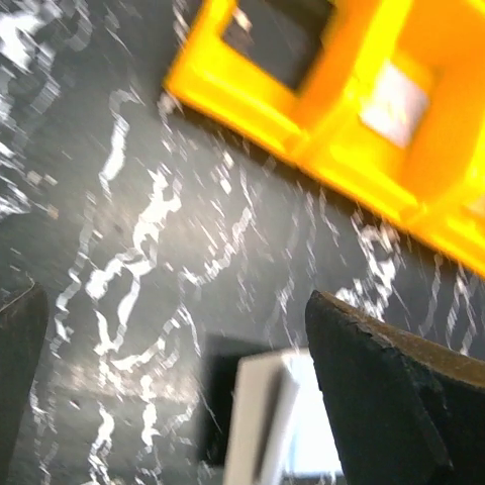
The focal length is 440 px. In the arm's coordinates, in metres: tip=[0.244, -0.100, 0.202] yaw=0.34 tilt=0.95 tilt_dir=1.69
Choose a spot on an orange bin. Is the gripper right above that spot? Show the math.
Orange bin: at (442, 118)
Spot straight below the gripper: (104, 279)
Offset right in the image ~ 0.293 m
Offset up in the image ~ 0.140 m
Image right, in the arm's axes = (cos(yaw), sin(yaw)) = (cos(0.34), sin(0.34)) = (0.943, 0.333)
Image up, in the arm's axes = (-sin(yaw), cos(yaw)) = (-0.333, 0.943)
Move = offset right * image right + offset up * image up = 0.293 * (0.943, 0.333) + 0.140 * (-0.333, 0.943) = (0.230, 0.230) m
New position = tip + move = (0.244, -0.100) + (0.230, 0.230) = (0.474, 0.130) m
Distance to move = sqrt(0.230**2 + 0.230**2) = 0.325 m
Lined up (within 0.02 m)? 0.325 >= 0.02, so no
